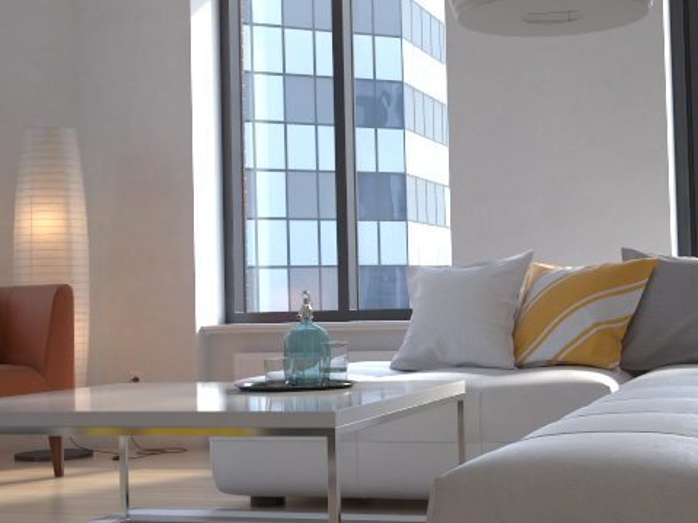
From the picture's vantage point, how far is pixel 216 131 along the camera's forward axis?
6.67 m

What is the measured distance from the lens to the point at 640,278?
4594 mm

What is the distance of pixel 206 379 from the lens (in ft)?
21.2

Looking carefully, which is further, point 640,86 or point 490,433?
point 640,86

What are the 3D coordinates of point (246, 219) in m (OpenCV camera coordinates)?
(-0.53, -0.22, 6.81)

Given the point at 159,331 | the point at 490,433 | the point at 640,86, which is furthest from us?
the point at 159,331

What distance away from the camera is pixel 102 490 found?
4.91 meters

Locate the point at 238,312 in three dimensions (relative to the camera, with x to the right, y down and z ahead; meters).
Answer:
(-0.57, 0.26, 6.72)

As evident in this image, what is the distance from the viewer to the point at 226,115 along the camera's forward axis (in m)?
6.73

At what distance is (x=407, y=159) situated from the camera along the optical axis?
257 inches

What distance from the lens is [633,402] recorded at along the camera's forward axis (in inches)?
110

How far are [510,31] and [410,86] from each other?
2754 millimetres

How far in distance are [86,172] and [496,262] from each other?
262 cm

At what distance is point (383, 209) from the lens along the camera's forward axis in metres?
6.56

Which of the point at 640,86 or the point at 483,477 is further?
the point at 640,86

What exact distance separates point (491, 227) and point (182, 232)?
1.56m

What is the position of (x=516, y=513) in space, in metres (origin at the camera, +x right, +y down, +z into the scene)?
(0.23, 0.35, 1.80)

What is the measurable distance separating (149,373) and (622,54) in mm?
2757

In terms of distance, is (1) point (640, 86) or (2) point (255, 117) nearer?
(1) point (640, 86)

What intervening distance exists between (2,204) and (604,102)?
9.74 ft

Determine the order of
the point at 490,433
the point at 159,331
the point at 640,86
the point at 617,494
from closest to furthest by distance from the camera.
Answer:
the point at 617,494, the point at 490,433, the point at 640,86, the point at 159,331

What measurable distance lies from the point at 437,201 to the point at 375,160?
39 cm

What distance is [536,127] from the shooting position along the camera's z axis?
584 cm
